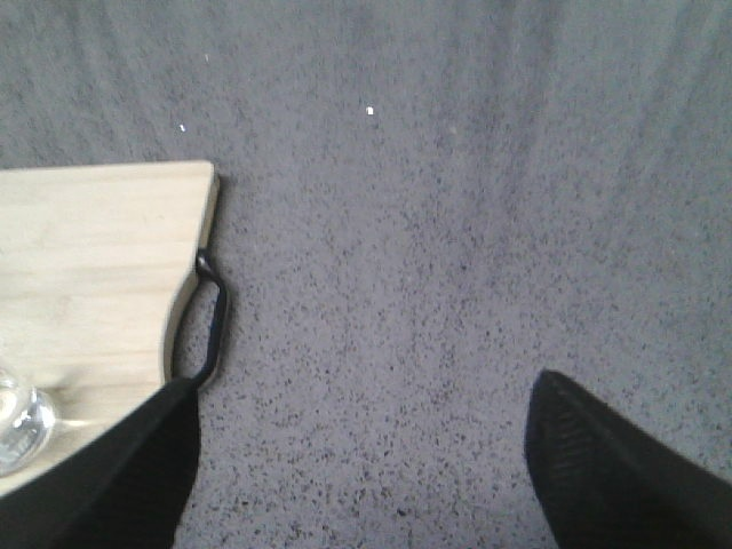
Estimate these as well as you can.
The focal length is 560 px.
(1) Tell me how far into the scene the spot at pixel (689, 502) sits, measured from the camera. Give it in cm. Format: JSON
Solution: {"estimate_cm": 7.0}
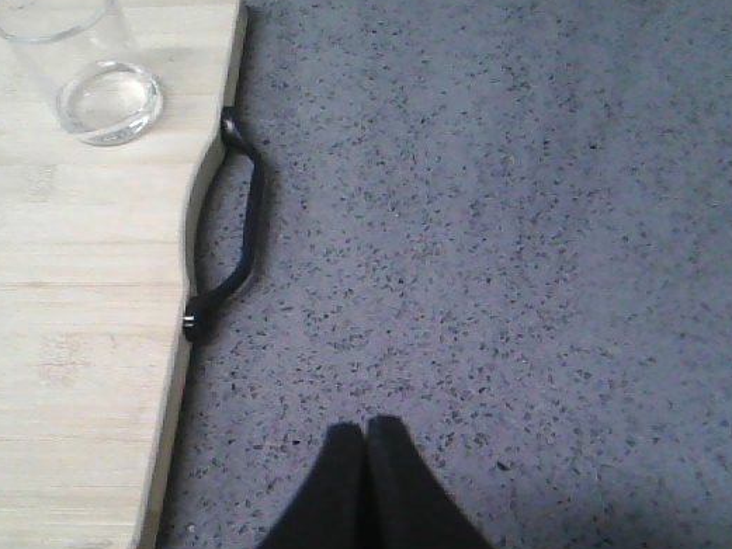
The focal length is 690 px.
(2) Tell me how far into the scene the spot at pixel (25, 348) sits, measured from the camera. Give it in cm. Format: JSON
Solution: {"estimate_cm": 25.3}
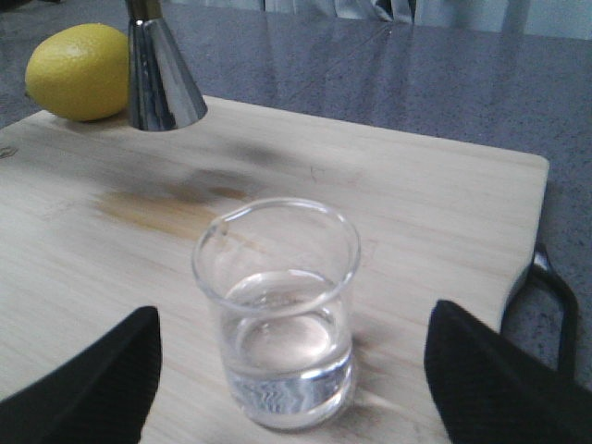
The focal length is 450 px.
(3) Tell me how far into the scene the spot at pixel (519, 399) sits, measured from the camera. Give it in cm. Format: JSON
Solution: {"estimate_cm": 7.4}
